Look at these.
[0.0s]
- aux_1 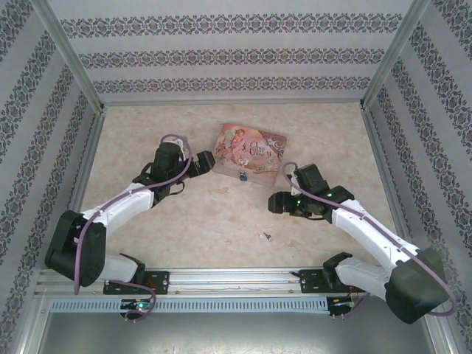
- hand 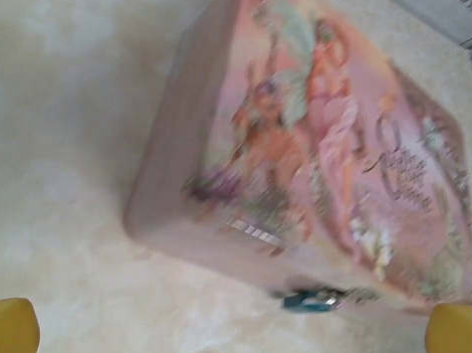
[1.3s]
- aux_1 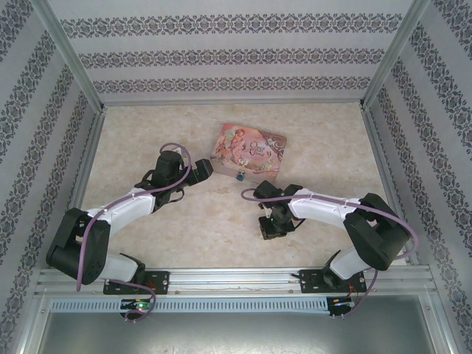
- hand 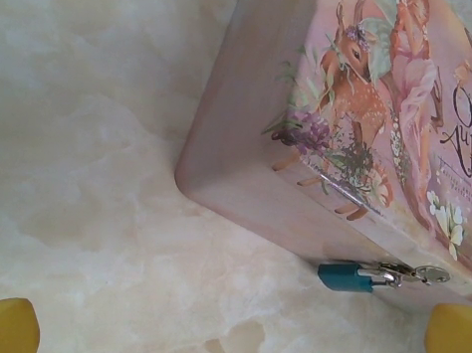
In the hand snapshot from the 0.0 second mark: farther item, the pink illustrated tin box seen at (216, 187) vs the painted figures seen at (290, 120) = the painted figures
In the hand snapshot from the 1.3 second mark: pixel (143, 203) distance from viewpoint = 7.6in
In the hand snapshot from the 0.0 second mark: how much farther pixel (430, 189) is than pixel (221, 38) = 3.0in
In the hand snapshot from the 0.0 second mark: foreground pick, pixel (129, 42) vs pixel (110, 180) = pixel (110, 180)
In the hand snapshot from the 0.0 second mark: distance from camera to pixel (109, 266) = 8.4in
